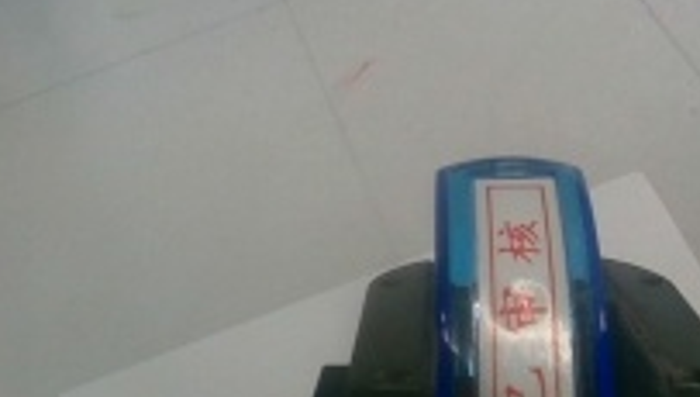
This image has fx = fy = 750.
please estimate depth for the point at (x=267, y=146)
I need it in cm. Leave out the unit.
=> 21.0
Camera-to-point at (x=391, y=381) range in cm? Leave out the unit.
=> 7.5
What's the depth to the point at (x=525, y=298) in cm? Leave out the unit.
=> 8.6
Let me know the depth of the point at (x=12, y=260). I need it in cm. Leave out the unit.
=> 20.8
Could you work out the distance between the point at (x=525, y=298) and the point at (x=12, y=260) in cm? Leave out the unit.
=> 16.3
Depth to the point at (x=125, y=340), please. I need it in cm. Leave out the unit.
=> 18.6
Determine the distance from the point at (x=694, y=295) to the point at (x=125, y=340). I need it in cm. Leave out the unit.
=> 13.4
